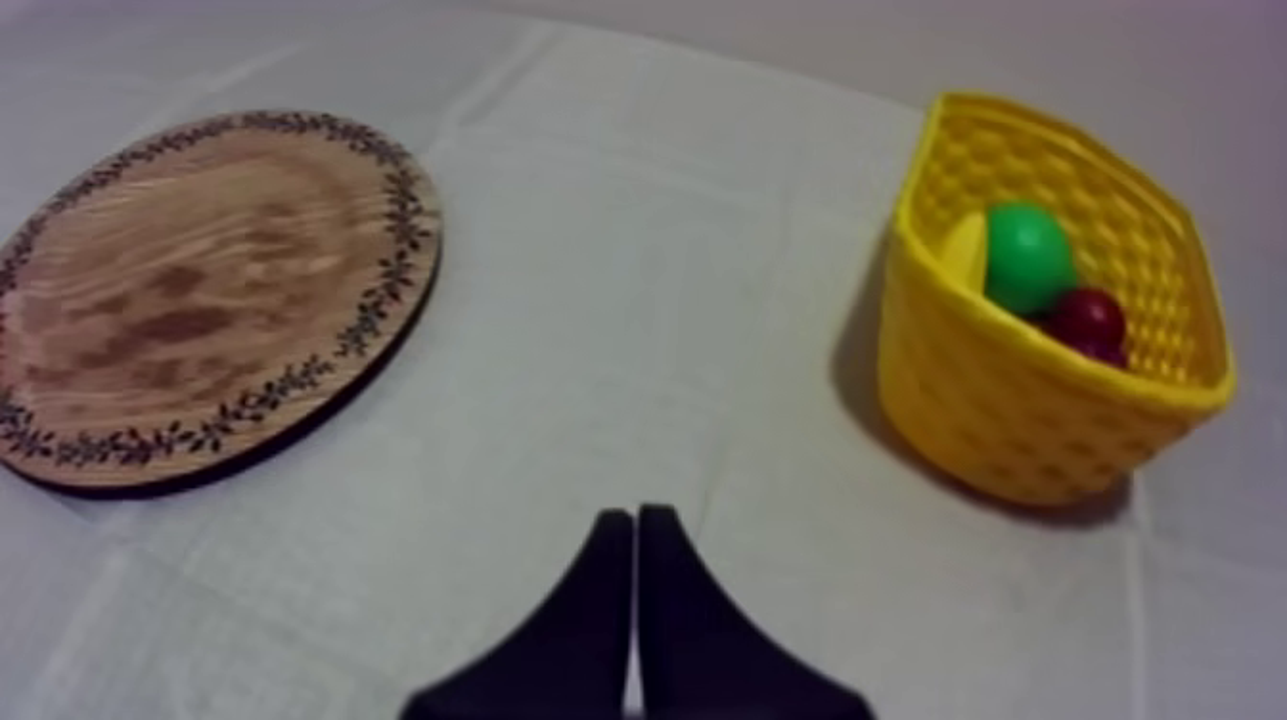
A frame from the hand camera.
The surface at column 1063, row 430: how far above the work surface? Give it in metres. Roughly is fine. About 0.07 metres
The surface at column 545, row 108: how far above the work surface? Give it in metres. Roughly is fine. About 0.00 metres
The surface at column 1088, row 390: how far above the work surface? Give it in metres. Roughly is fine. About 0.09 metres
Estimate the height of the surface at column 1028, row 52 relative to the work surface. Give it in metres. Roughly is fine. About 0.08 metres
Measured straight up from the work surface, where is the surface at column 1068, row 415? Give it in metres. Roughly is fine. About 0.08 metres
